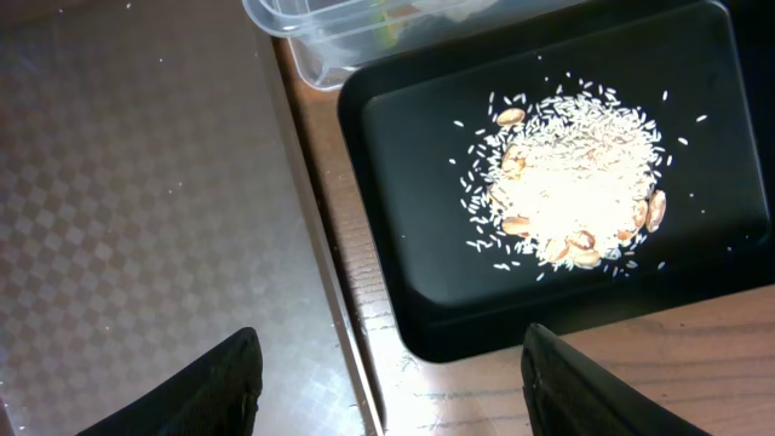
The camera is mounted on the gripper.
What's the lateral misalignment of the black tray at 652,47 relative to the jaws? Answer: Right 6.9 inches.
Robot self-check: advance 15 inches in gripper direction; still short of the black tray at 652,47? Return a boolean. Answer: False
